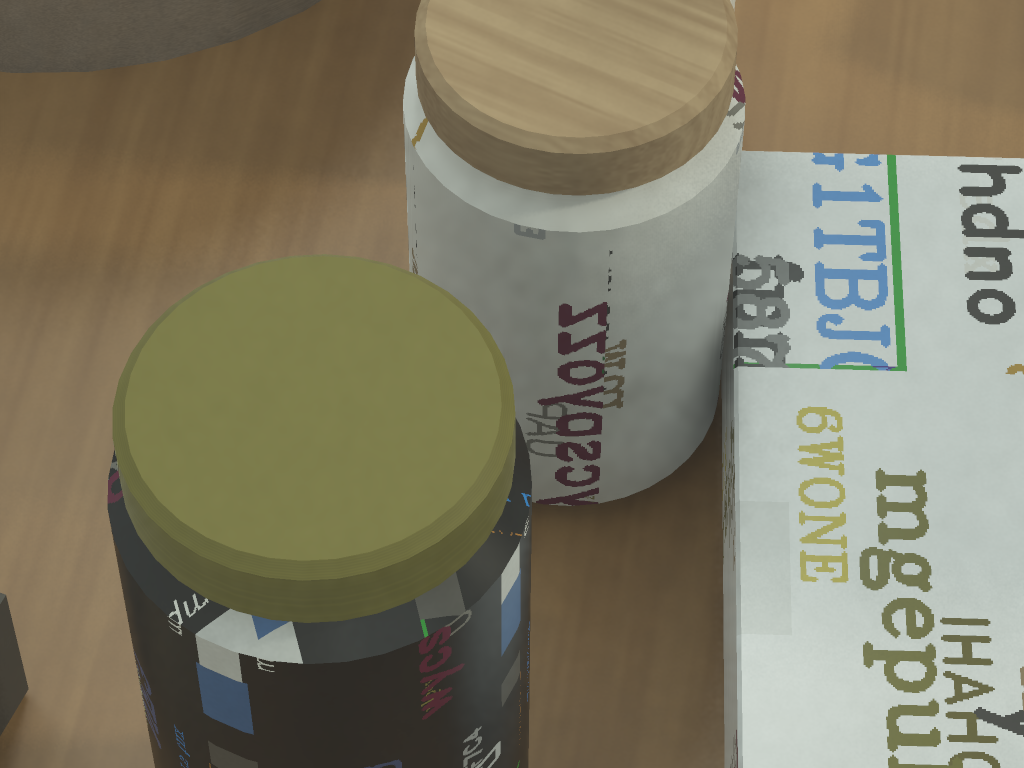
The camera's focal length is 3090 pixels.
Please tell me whether the jar located at <324, 524> or the spot at <902, 553> is farther from the camera.

the spot at <902, 553>

Please tell me whether the spot at <297, 629> or the spot at <199, 131> is farther from the camera.

the spot at <199, 131>

Please tell me whether the spot at <435, 585> or the spot at <737, 507> is farther from the camera.

the spot at <737, 507>

Please tell me whether the spot at <563, 119> or the spot at <245, 452> is farther from the camera.

the spot at <563, 119>

